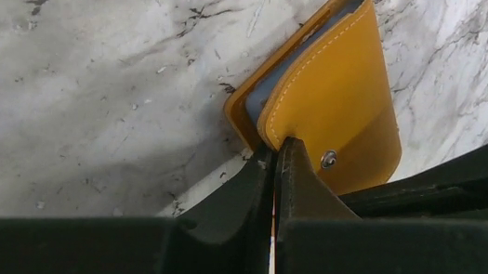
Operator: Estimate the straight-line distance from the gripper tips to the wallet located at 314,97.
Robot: Around 2.3 centimetres to the wallet located at 314,97.
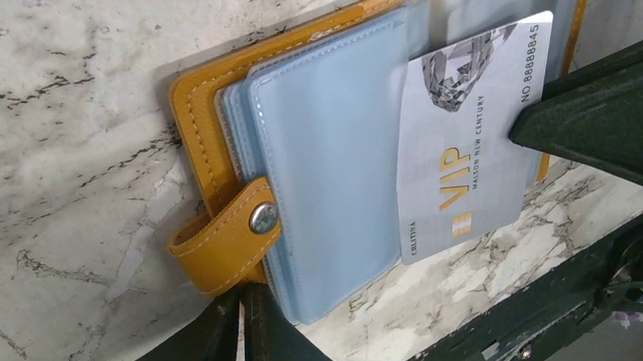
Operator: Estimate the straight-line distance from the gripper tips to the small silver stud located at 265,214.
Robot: Around 3.9 centimetres to the small silver stud located at 265,214.
